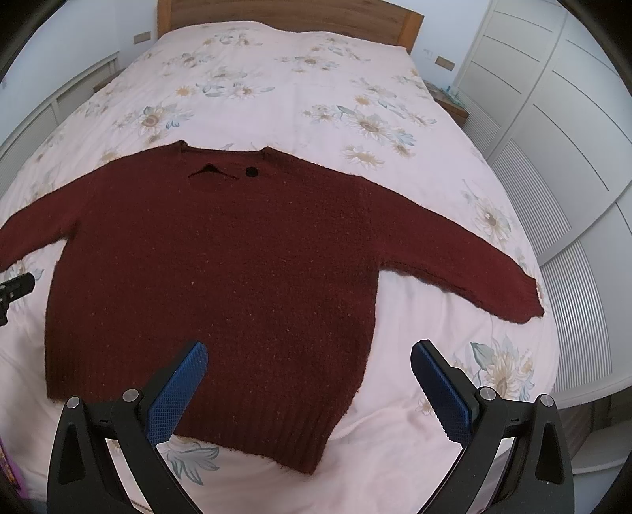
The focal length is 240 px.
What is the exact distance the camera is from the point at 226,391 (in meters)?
0.224

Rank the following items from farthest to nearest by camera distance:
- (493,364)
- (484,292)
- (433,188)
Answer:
1. (433,188)
2. (484,292)
3. (493,364)

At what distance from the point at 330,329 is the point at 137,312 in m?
0.236

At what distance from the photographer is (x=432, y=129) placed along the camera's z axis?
0.620 m

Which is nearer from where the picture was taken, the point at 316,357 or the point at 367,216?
the point at 316,357

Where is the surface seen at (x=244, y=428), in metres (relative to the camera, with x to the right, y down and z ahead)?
(-0.071, 0.165, 0.209)

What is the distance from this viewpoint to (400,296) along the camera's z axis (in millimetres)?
317

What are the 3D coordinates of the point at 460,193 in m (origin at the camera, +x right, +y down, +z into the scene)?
(0.339, -0.174, 0.463)

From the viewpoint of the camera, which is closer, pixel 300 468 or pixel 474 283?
pixel 300 468

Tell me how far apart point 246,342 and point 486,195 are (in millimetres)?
646

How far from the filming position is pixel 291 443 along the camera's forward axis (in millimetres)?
207

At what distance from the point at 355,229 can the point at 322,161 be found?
166mm

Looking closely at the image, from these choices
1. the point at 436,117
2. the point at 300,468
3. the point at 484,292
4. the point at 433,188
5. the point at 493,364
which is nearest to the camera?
the point at 300,468

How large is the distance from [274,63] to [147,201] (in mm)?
853

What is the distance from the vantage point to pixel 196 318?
0.253 meters

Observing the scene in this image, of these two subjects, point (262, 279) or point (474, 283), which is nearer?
point (262, 279)

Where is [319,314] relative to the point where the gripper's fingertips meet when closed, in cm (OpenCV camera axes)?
(0.7, 1.5, 14.9)

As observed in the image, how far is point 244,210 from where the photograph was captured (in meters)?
0.330

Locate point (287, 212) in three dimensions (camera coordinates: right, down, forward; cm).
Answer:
(-3.5, -8.1, 33.9)

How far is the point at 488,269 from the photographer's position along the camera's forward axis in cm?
36.6

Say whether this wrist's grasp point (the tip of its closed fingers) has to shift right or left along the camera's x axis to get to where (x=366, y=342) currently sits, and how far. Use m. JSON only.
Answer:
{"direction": "right", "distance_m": 0.061}

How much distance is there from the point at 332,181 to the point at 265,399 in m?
0.329

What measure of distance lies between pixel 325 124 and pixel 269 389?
1.750 ft

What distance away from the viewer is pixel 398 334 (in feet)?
0.954

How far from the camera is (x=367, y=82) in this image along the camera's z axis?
0.737m

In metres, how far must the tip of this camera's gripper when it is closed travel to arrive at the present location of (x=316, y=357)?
0.140

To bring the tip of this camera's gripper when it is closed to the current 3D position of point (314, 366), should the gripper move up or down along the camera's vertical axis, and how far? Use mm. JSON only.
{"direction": "down", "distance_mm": 69}
